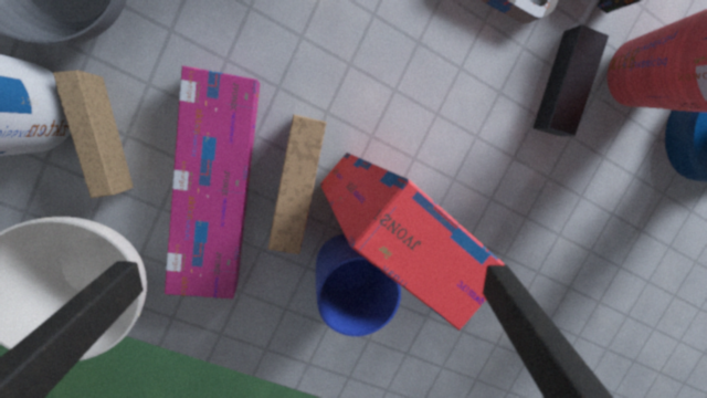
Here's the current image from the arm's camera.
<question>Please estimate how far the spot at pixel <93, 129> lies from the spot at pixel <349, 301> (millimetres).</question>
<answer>about 191 millimetres</answer>
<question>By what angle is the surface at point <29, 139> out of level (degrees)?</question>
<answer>about 90°</answer>
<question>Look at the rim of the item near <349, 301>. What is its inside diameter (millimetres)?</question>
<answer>about 48 millimetres</answer>
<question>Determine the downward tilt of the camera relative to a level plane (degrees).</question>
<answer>about 75°</answer>
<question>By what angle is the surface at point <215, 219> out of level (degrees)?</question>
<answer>about 0°</answer>
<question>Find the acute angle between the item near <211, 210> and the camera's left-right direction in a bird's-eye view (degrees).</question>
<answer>about 81°</answer>
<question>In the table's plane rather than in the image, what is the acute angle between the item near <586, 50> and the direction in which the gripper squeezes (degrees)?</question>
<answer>about 77°</answer>
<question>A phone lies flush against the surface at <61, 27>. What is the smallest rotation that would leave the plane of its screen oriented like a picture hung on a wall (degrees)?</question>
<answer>about 52°</answer>
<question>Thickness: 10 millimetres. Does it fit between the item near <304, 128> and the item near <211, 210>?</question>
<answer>yes</answer>
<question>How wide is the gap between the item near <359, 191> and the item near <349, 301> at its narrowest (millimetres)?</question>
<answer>about 8 millimetres</answer>
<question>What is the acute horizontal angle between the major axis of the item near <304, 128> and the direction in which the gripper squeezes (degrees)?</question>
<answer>about 78°</answer>
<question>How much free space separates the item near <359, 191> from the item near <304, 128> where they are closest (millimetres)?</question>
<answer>about 7 millimetres</answer>
